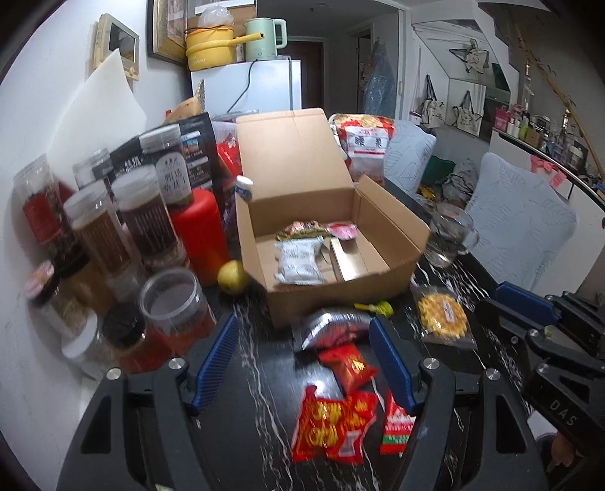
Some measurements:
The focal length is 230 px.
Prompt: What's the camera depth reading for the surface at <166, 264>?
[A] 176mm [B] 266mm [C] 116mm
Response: [B]

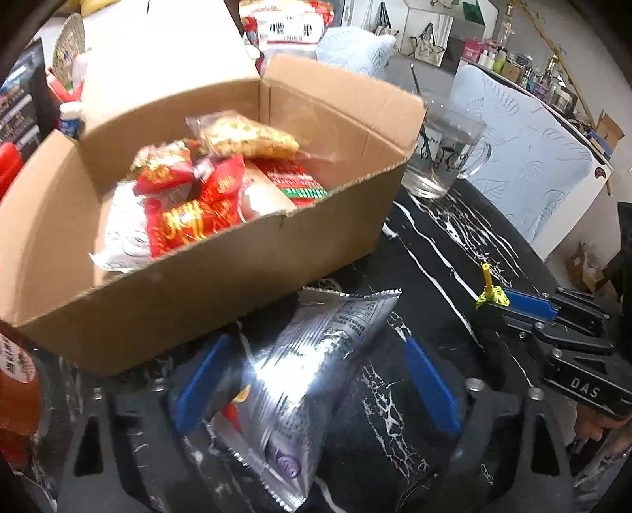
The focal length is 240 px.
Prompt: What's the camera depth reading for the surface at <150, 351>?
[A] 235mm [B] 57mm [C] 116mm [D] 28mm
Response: [C]

